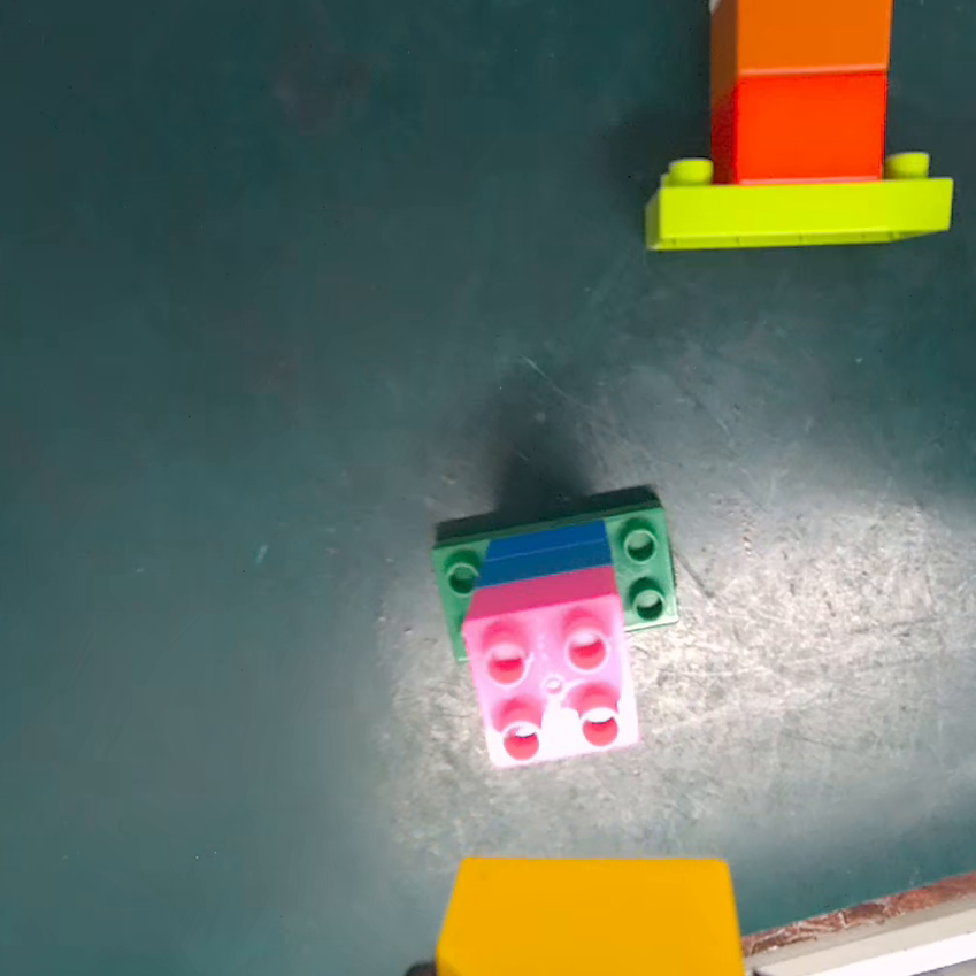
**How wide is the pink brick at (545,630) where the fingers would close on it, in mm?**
I'd estimate 39 millimetres.

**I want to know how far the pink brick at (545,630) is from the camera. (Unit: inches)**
Roughly 7.5 inches from the viewpoint.

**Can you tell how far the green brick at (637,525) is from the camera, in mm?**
Roughly 203 millimetres.

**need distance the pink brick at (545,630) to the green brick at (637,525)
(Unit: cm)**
~3.7 centimetres

